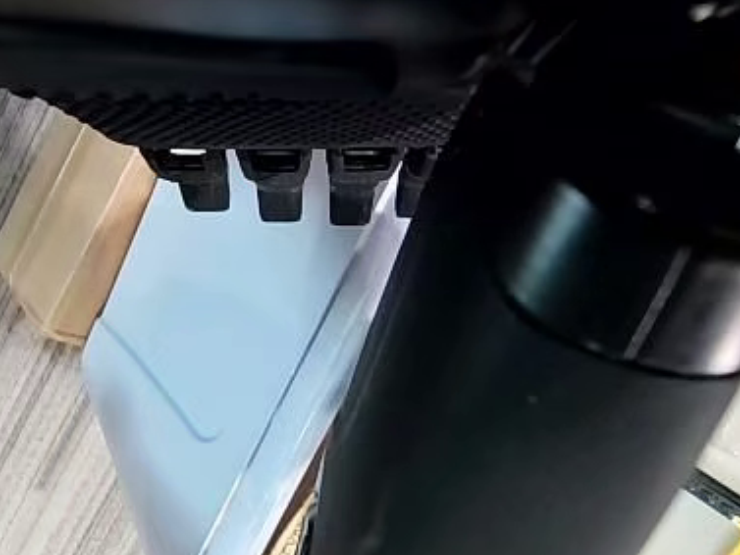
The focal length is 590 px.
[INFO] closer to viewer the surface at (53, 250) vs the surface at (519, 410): surface at (519, 410)
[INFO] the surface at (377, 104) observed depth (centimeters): 6.9
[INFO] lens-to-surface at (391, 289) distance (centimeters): 6.4
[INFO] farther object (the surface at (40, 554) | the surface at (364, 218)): surface at (40, 554)
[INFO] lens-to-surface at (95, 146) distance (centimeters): 51.7
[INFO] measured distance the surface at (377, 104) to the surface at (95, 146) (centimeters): 52.1
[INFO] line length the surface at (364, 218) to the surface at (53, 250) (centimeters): 43.3
